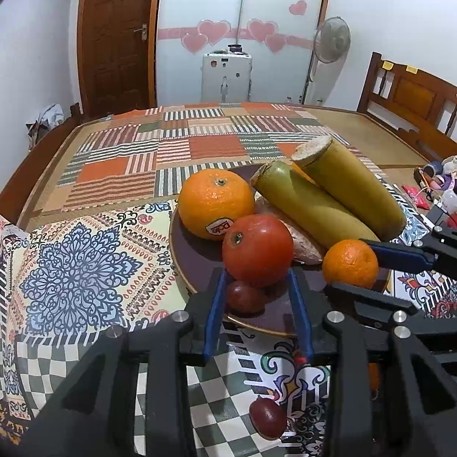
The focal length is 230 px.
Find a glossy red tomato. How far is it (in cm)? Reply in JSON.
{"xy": [257, 245], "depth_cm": 13.4}
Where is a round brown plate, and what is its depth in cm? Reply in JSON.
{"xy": [196, 255], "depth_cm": 16.7}
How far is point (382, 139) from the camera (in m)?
1.094
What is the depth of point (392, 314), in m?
0.089
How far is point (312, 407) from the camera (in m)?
0.102
